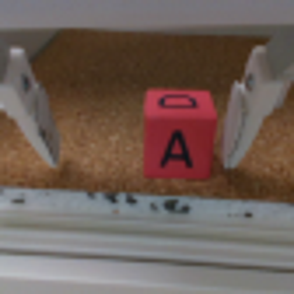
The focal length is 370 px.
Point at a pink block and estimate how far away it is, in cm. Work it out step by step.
Position in the image: (183, 131)
Edges: (180, 92), (180, 176)
Size in pixels = 176 - 92 = 84 px
Physical size ≈ 4.4 cm
Distance = focal length × physical size / size in pixels = 370 × 4.4 / 84 = 19.4 cm
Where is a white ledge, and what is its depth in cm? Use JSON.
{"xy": [141, 211], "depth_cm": 18.9}
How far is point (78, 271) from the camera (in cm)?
15.9
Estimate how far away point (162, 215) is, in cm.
18.8
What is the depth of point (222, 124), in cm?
24.6
